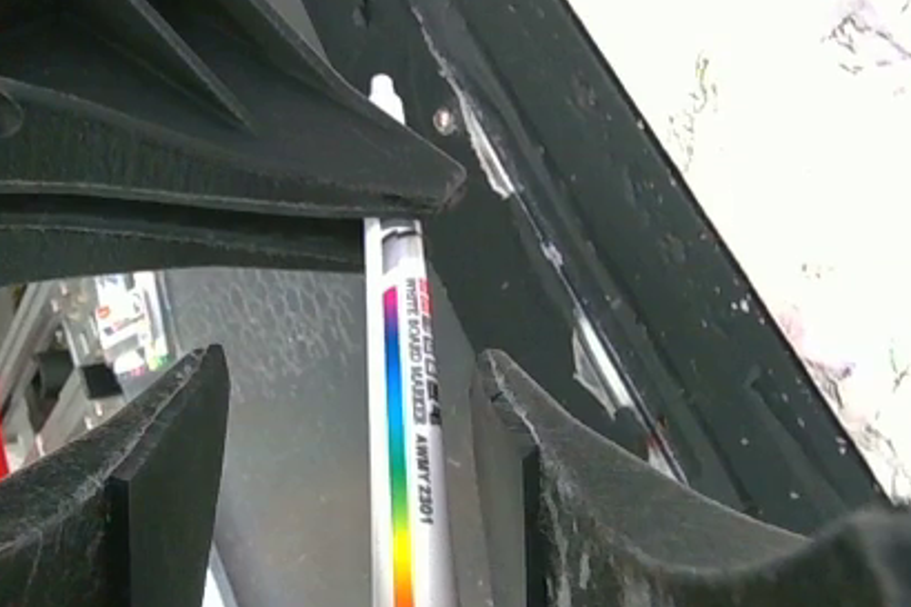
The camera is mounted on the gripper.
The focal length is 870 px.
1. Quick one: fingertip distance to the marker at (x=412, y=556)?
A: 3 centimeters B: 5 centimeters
B
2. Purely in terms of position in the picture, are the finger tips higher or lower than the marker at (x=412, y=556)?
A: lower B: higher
B
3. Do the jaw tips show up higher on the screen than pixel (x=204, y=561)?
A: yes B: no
A
